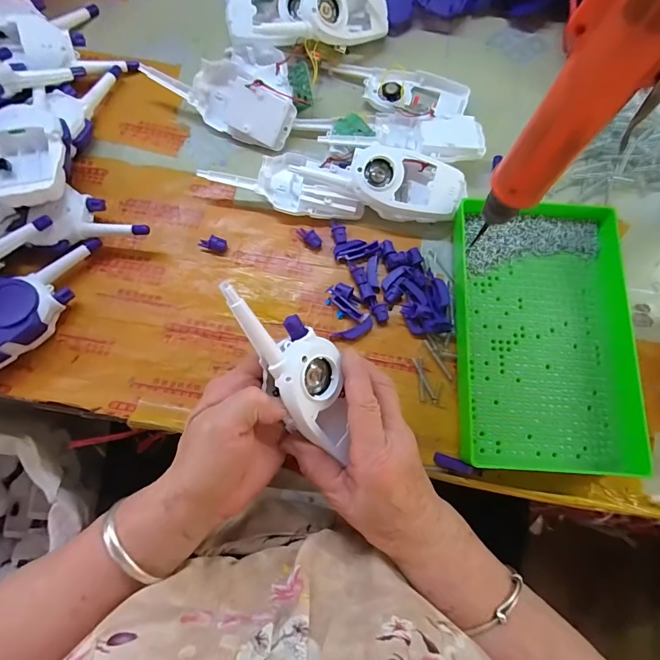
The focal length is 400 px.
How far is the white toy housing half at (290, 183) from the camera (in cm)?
40.5
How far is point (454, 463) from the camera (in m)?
0.339
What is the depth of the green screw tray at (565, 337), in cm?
36.3
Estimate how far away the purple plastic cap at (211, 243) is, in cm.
39.3
